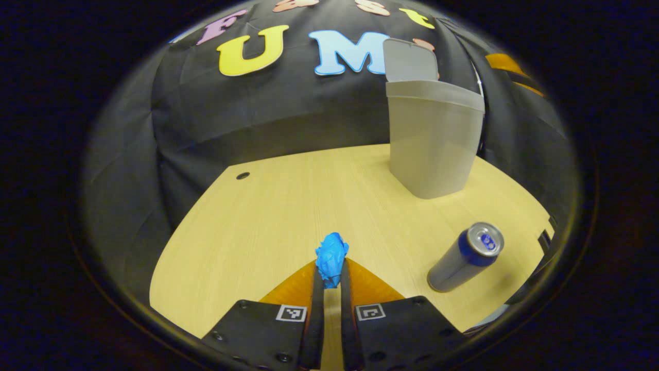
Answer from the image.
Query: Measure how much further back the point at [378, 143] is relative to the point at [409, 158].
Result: ~38.6 cm.
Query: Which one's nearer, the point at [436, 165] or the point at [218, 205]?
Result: The point at [436, 165].
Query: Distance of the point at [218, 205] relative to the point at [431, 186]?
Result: ~57.2 cm.
